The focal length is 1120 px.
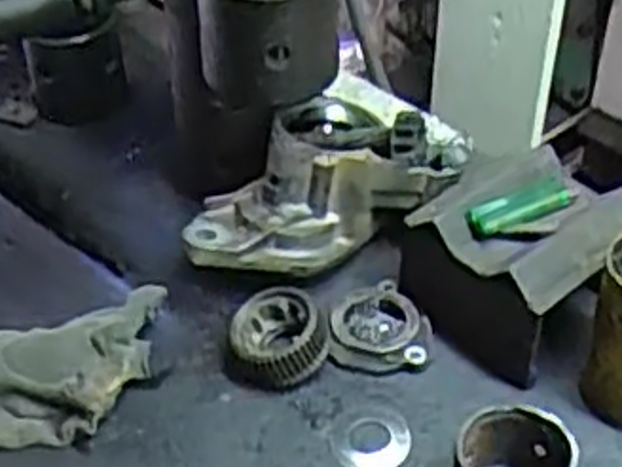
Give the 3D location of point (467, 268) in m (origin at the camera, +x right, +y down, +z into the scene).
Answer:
(0.101, 0.023, 0.725)

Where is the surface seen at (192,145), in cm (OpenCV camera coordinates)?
(-9.5, -7.0, 90.3)

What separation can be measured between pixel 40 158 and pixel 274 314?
0.315 metres

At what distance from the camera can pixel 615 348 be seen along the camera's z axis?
2.249ft

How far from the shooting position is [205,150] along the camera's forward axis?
0.894 m

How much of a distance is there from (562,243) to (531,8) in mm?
370

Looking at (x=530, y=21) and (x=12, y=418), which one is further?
(x=530, y=21)

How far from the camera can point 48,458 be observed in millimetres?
715

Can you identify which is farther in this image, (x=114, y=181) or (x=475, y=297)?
(x=114, y=181)

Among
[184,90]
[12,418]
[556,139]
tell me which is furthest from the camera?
[556,139]

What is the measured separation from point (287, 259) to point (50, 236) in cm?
21.4

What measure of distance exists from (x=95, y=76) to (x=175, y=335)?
0.862 ft

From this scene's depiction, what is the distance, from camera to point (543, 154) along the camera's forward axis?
765 millimetres

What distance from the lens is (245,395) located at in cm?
73.5

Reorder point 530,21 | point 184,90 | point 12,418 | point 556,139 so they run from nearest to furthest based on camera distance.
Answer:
point 12,418 < point 184,90 < point 530,21 < point 556,139

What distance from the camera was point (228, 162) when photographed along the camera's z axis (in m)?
0.895

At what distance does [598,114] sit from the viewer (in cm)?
137.0

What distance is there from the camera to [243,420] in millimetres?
715

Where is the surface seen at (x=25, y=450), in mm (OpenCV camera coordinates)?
(-187, 142, 719)

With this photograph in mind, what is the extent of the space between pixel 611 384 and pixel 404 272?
0.159 metres

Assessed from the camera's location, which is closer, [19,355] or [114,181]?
[19,355]

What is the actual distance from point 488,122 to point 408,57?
59.67 inches

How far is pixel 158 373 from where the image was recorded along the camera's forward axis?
762 mm
